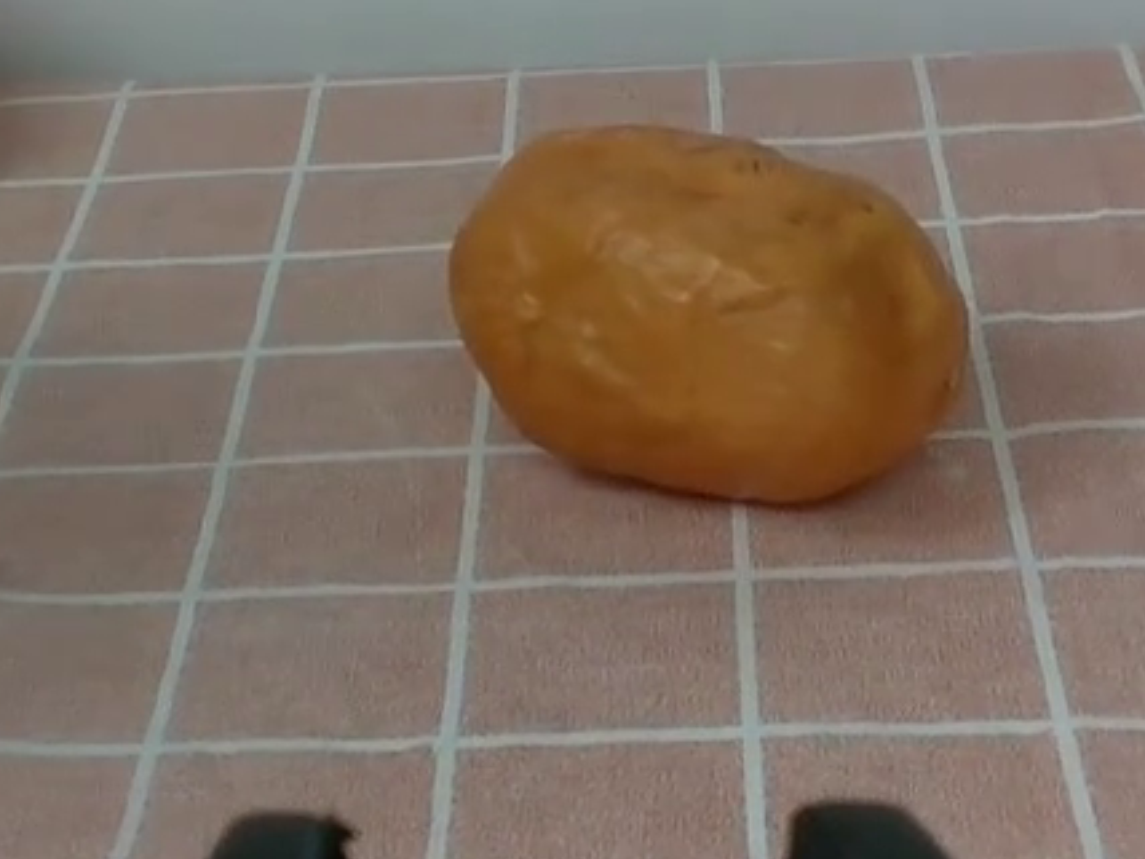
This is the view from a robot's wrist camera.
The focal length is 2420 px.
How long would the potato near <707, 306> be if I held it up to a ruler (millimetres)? 90 millimetres.
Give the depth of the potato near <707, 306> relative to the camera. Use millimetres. The potato near <707, 306> sits about 390 millimetres away.
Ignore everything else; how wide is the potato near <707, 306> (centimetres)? That'd be about 6.0 centimetres.
